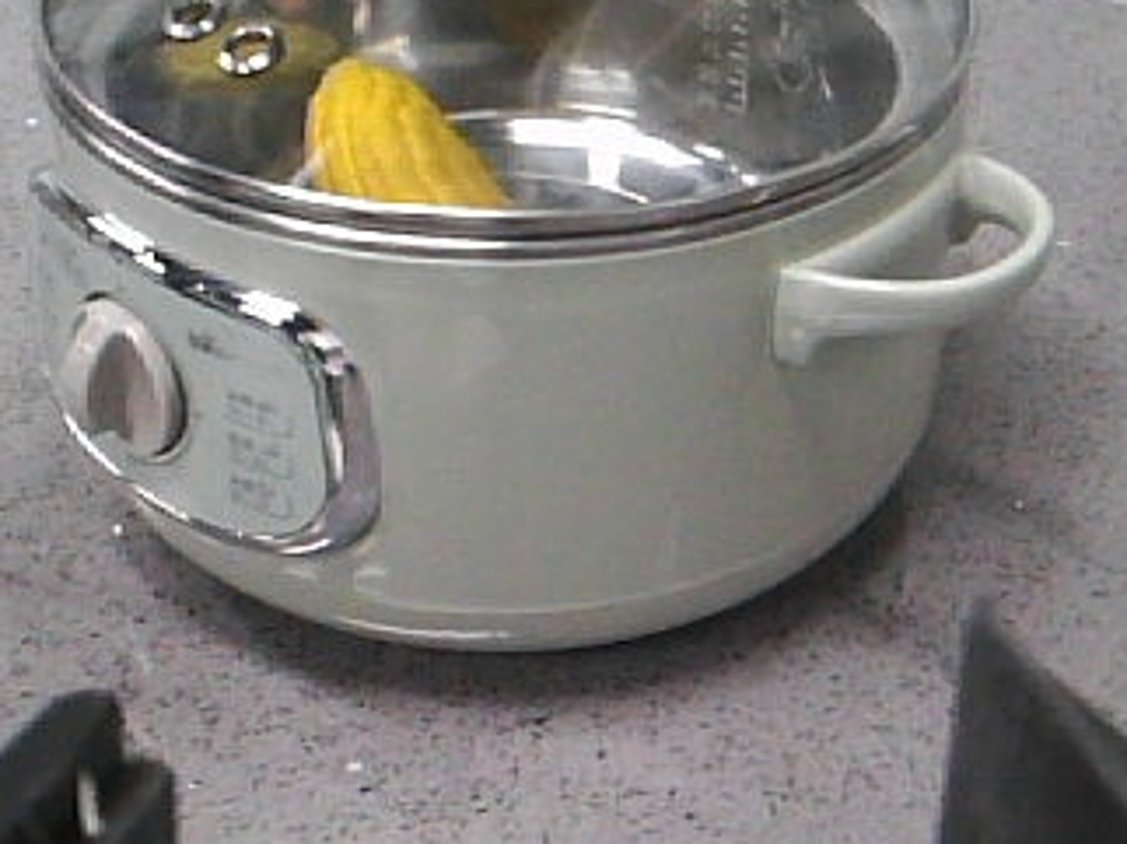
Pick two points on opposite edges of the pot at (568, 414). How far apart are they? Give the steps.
True size ≈ 23.2 cm
Edges: (40, 252), (1048, 245)
Apparent size = √((1048 − 40)² + (252 − 245)²) = 1008 px
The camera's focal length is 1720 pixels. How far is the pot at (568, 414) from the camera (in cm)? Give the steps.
Depth = focal length × true size ÷ apparent size = 1720 × 23.2 ÷ 1008 = 39.6 cm
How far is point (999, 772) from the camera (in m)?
0.103
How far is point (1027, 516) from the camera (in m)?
0.487
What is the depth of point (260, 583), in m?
0.419
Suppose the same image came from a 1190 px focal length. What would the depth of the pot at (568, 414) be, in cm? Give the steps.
Depth = focal length × true size ÷ apparent size = 1190 × 23.2 ÷ 1008 = 27.4 cm
